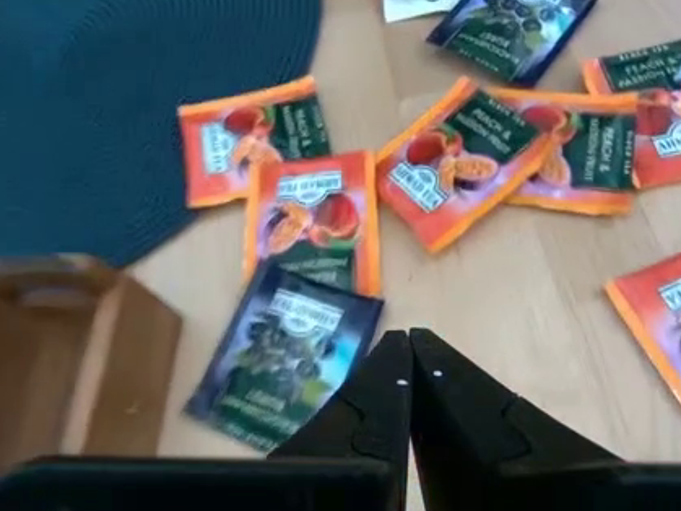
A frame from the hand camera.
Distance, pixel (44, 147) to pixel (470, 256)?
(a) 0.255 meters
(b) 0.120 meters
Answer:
a
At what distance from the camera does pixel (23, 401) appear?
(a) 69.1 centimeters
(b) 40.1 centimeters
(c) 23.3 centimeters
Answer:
c
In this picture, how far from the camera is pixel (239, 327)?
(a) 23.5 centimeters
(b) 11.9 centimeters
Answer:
a
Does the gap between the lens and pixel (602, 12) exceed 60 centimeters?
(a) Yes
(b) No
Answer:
b
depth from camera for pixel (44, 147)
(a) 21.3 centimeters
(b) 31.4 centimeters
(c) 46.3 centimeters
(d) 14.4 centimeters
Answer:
b
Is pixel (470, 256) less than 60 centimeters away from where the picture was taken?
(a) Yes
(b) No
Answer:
a
